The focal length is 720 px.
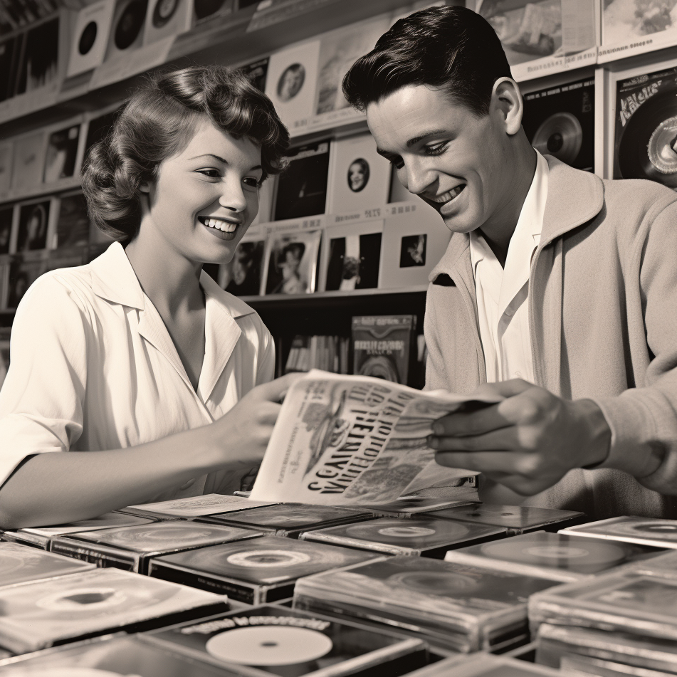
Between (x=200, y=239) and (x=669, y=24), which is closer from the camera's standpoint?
(x=200, y=239)

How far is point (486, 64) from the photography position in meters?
1.40

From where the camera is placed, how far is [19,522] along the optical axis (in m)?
0.98

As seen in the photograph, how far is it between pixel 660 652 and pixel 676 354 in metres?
0.71

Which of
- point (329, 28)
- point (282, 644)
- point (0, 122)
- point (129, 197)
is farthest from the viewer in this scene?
point (0, 122)

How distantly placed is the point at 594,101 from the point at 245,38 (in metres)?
1.40

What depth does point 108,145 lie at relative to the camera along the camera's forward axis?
1.60 metres

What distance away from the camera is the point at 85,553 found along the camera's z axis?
80 cm

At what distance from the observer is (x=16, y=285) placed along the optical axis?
3.52m

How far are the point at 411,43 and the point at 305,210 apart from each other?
138 centimetres

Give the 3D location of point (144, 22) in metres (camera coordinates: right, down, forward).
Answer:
(-0.86, -1.40, 3.18)

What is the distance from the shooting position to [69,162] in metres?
3.43

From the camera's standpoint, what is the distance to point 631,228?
1259 mm

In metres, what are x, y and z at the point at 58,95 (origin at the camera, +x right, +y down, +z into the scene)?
(-1.31, -1.13, 3.36)

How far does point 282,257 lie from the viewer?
2.67m

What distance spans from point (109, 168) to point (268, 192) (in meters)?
1.25

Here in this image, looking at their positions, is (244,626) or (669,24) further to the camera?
(669,24)

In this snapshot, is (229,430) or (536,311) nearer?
(229,430)

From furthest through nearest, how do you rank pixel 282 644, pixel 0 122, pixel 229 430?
1. pixel 0 122
2. pixel 229 430
3. pixel 282 644

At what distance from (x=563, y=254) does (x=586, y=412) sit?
542 millimetres

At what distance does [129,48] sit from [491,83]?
234cm

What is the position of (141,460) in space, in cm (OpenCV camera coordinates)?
(-28, 17, 102)

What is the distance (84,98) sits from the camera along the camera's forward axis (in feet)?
10.9
